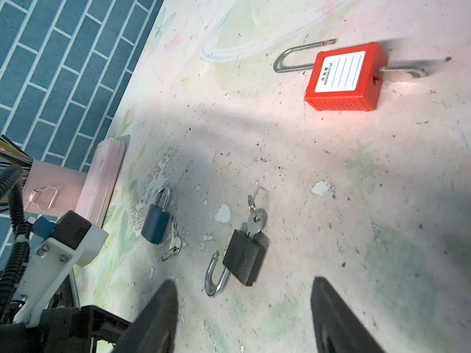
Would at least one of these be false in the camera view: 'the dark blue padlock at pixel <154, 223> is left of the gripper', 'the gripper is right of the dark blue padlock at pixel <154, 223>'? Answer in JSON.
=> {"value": "no"}
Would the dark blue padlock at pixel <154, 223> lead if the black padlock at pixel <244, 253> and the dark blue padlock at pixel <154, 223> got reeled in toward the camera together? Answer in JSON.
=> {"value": "no"}
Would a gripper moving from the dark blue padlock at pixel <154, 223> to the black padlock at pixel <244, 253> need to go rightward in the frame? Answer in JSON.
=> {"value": "yes"}
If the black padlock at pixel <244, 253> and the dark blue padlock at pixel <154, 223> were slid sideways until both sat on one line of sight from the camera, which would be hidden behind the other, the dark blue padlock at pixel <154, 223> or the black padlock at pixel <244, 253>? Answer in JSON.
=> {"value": "the dark blue padlock"}
